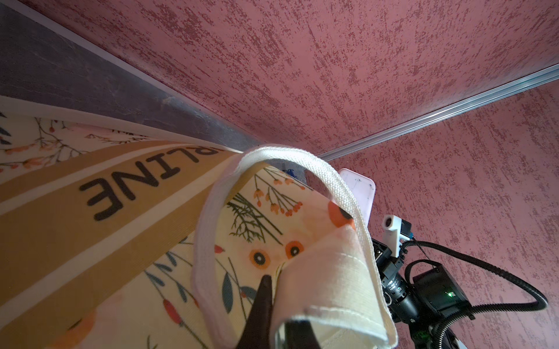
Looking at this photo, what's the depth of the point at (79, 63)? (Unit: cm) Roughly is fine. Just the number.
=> 27
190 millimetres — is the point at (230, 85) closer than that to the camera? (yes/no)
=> No
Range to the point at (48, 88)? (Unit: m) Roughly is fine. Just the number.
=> 0.23
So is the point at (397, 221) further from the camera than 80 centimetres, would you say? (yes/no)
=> No
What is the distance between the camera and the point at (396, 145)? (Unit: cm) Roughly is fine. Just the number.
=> 83
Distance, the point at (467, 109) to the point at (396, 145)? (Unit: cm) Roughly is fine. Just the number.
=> 25
